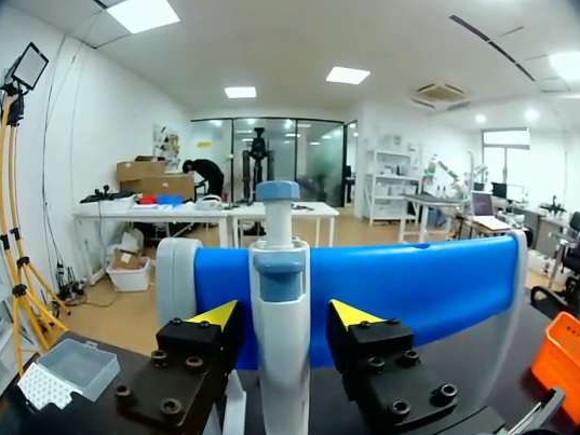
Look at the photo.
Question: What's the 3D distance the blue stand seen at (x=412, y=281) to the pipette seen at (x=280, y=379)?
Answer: 0.3 feet or so.

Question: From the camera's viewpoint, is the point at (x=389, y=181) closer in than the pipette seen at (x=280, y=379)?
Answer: No

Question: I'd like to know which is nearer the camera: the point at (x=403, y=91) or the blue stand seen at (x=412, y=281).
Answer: Looks like the blue stand seen at (x=412, y=281).

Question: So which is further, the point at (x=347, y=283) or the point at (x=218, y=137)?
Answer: Farther: the point at (x=218, y=137)

